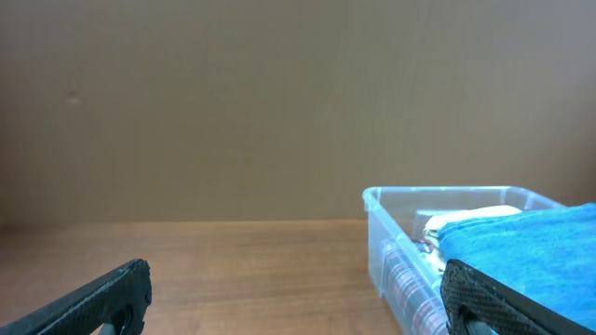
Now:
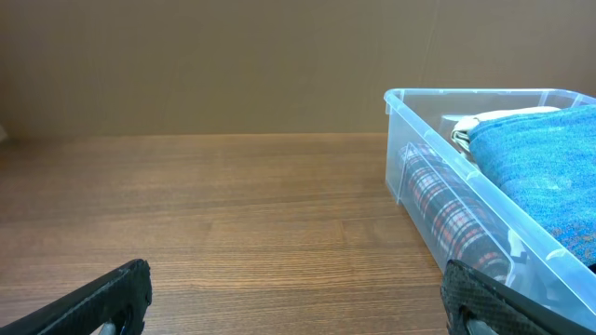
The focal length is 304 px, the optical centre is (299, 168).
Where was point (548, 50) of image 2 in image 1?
[504, 149]
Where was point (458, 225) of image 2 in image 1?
[434, 326]
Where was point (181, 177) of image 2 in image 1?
[171, 268]
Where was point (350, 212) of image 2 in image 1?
[335, 307]
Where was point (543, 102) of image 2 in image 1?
[503, 199]
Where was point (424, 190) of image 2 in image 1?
[402, 286]
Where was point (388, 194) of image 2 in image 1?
[372, 286]
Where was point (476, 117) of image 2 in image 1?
[443, 218]
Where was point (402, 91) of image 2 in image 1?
[379, 190]
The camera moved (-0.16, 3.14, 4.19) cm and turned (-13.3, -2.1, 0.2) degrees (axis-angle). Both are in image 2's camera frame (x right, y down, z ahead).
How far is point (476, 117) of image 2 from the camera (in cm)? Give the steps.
In image 1: (443, 218)
Lens distortion: small
Corrected for the turn = (443, 218) rotated by (13.3, 2.1, -0.2) degrees = (455, 147)
Parallax in y = 147 - 117 = 30 px
Pixels from centre = 147 - 168 = -21 px
Depth = (focal length * move down - pixels from centre * move ahead) / parallax = (304 * 3.14 - (-21) * 4.19) / 30 = (954.56 - (-87.99)) / 30 = 1042.55 / 30 = 34.8 cm
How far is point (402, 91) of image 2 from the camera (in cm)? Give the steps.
In image 1: (379, 190)
Lens distortion: small
Corrected for the turn = (379, 190) rotated by (13.3, 2.1, -0.2) degrees = (392, 119)
Parallax in y = 119 - 91 = 28 px
Pixels from centre = 119 - 168 = -49 px
Depth = (focal length * move down - pixels from centre * move ahead) / parallax = (304 * 3.14 - (-49) * 4.19) / 28 = (954.56 - (-205.31)) / 28 = 1159.87 / 28 = 41.4 cm
